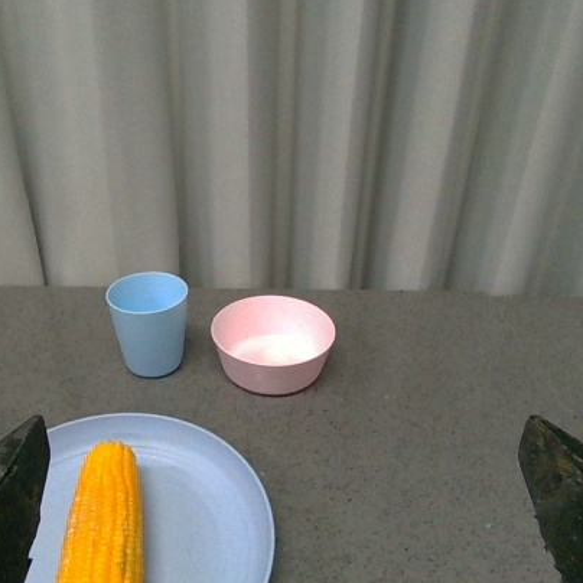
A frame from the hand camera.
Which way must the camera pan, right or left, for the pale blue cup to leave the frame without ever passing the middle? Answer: right
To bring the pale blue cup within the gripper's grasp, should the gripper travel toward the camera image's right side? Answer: no
